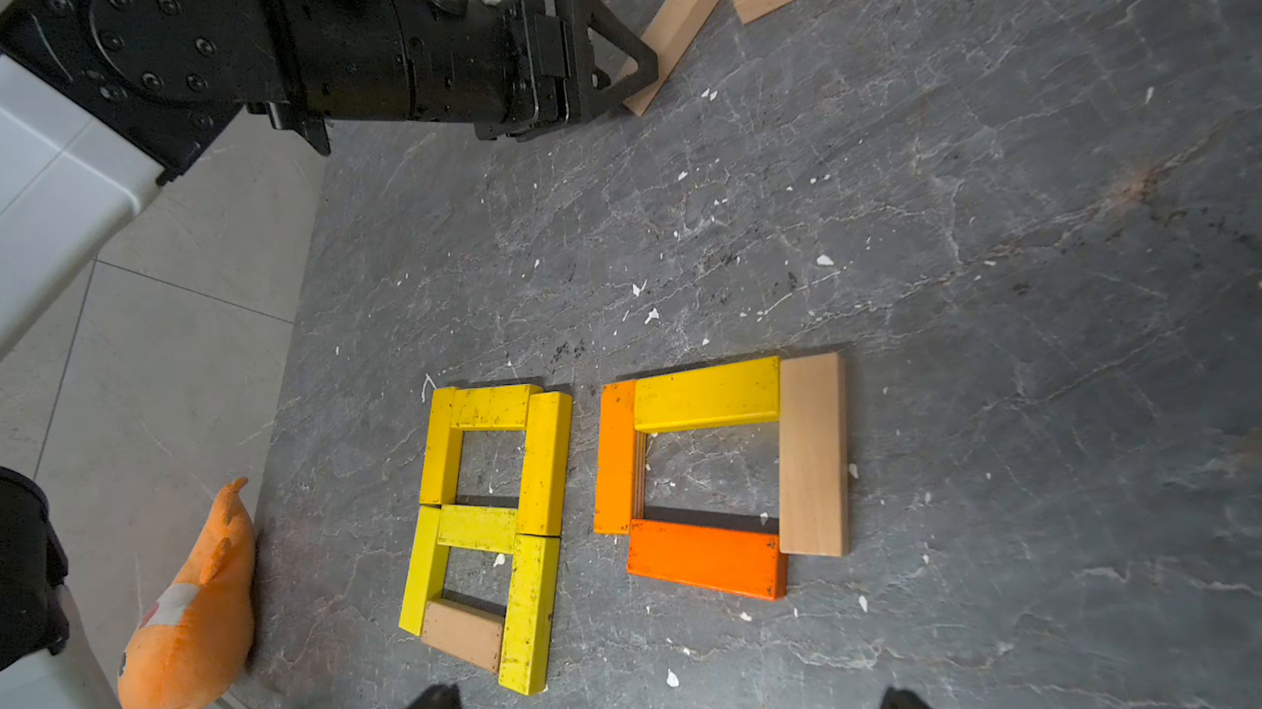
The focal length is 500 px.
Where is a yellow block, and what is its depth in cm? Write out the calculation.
Position in the image: (714, 395)
Endpoints: (704, 368), (710, 427)
Size in pixels = √((710 - 704)² + (427 - 368)²) = 59 px
Actual size ≈ 3.2 cm
Distance = focal length × actual size / size in pixels = 500 × 3.2 / 59 = 27.1 cm
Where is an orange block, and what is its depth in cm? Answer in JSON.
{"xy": [719, 559], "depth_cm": 25.6}
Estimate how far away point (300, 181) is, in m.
0.715
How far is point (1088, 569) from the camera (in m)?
0.187
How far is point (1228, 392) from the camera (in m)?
0.175
